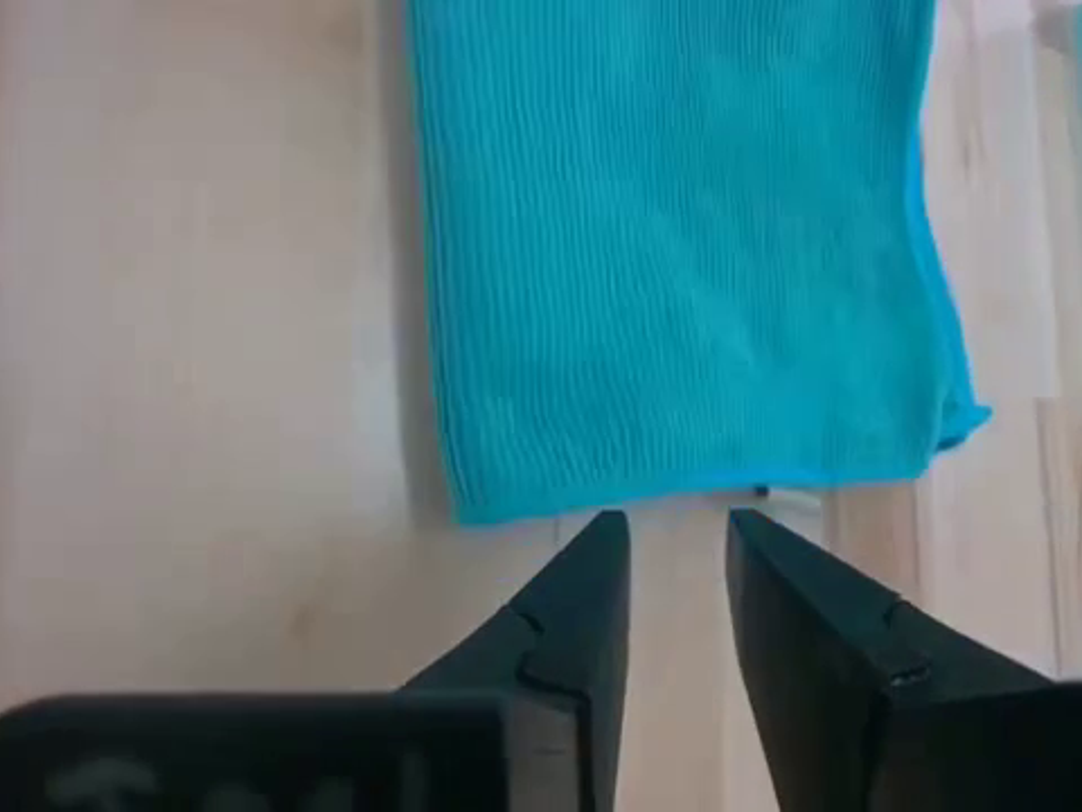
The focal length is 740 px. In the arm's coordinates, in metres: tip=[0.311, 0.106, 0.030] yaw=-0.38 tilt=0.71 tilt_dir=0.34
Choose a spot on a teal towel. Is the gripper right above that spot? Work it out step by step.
Teal towel: pixel (697, 328)
Going straight down, the gripper lands at: (532, 517)
Offset right in the picture ~ 0.044 m
Offset up in the picture ~ 0.043 m
Picture right, in the arm's axes = (cos(yaw), sin(yaw)) = (cos(-0.38), sin(-0.38)) = (0.929, -0.371)
Picture up, in the arm's axes = (-sin(yaw), cos(yaw)) = (0.371, 0.929)
Move = offset right * picture right + offset up * picture up = 0.044 * (0.929, -0.371) + 0.043 * (0.371, 0.929) = (0.057, 0.024) m
Goal = tip + move = (0.311, 0.106) + (0.057, 0.024) = (0.368, 0.130) m
Length of the move = sqrt(0.057**2 + 0.024**2) = 0.062 m
Lined up (within 0.02 m)? 0.062 >= 0.02, so no
